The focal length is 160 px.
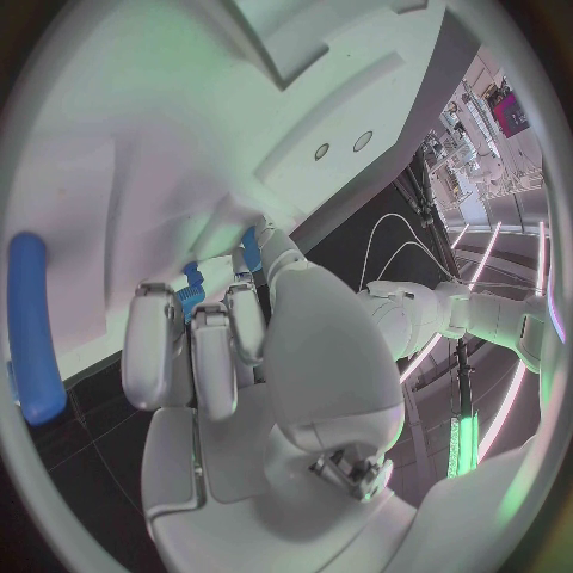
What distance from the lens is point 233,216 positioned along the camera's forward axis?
0.347 feet

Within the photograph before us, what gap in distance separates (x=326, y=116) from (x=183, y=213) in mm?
91

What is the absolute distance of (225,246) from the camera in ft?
0.430

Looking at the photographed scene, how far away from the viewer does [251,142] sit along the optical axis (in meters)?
0.069

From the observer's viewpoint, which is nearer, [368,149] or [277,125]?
[277,125]

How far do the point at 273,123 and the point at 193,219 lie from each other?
64mm

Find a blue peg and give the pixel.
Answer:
(34, 328)

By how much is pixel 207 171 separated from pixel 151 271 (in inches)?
2.77

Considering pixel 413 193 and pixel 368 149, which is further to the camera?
pixel 413 193

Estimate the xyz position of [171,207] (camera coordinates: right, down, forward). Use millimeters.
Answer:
(-56, -32, 67)

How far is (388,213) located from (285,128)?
0.665 m

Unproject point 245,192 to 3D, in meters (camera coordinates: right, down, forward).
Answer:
(-0.024, -0.050, 0.101)

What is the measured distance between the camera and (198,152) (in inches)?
2.15

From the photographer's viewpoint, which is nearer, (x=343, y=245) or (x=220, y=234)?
(x=220, y=234)

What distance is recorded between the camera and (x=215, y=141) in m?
0.056

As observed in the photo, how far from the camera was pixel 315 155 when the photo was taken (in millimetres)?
98

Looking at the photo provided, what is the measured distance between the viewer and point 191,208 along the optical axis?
0.079 metres

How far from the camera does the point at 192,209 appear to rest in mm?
81
